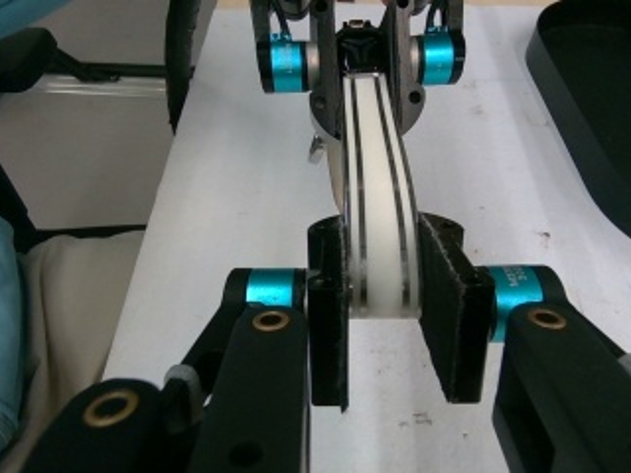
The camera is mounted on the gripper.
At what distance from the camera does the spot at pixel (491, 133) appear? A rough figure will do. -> 13 inches
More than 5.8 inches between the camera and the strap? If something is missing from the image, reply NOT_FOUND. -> no
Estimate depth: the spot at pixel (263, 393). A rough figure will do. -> 2 inches
